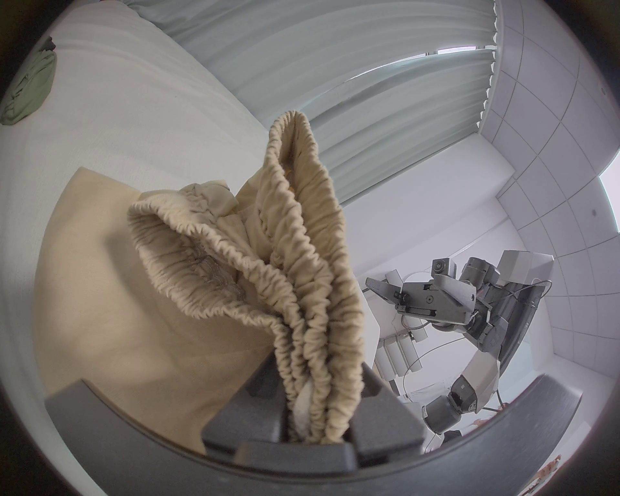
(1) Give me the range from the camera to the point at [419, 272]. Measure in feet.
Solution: 7.1
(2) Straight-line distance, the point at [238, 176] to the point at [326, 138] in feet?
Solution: 3.9
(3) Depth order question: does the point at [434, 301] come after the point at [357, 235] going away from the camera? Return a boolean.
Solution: False
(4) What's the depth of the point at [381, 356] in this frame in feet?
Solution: 6.1
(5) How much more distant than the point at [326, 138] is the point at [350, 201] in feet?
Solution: 2.8
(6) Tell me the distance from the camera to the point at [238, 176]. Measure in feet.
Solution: 1.1
